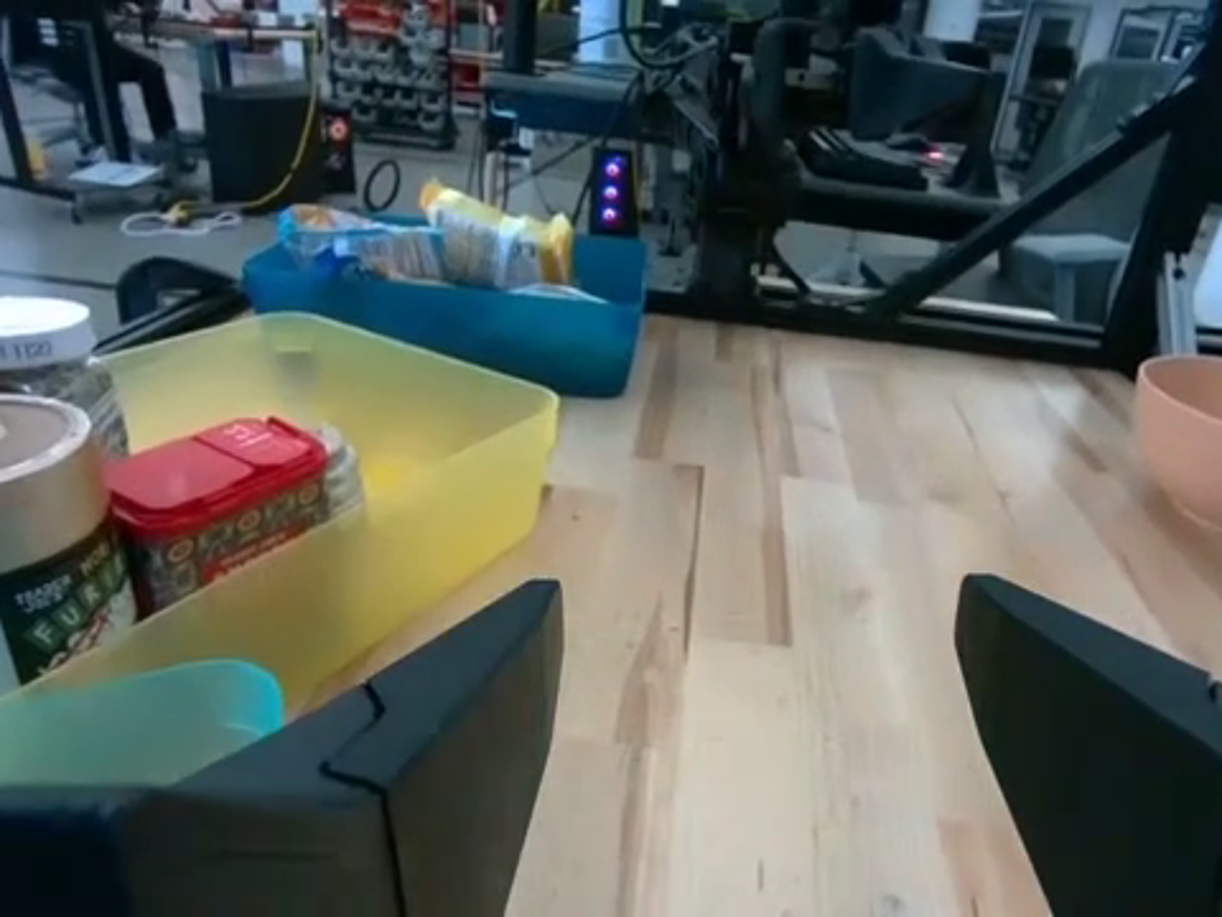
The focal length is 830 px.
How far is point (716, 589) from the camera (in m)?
0.38
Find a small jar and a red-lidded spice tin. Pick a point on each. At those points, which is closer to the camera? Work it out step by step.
Small jar: pixel (11, 340), depth ≈ 27.8 cm
Red-lidded spice tin: pixel (220, 492), depth ≈ 25.0 cm
Comparison: 25.0 < 27.8
Answer: red-lidded spice tin
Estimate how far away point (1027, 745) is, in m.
0.09
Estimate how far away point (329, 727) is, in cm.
6.6
